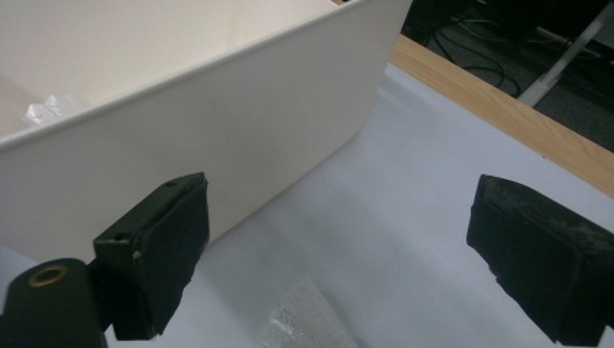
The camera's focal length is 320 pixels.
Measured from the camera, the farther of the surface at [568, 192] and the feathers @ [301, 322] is the surface at [568, 192].
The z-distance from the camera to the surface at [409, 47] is 16.6in.
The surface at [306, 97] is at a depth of 6.4in.
